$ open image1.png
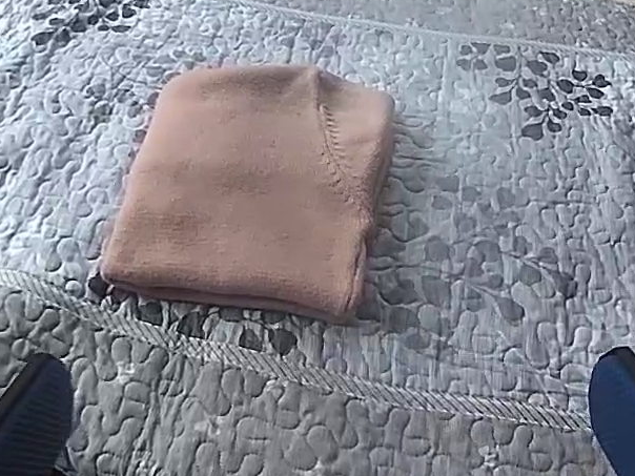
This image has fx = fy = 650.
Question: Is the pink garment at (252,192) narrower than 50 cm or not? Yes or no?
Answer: Yes

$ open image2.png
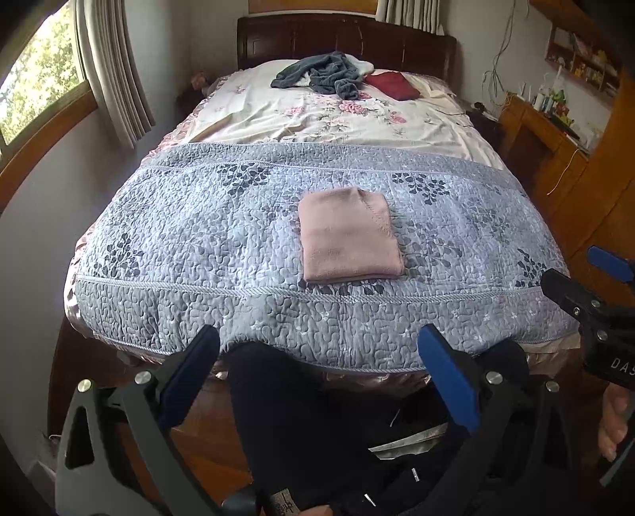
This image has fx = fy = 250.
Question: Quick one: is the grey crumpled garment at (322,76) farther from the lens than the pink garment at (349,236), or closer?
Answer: Farther

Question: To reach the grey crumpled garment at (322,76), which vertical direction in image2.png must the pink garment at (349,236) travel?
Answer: Up

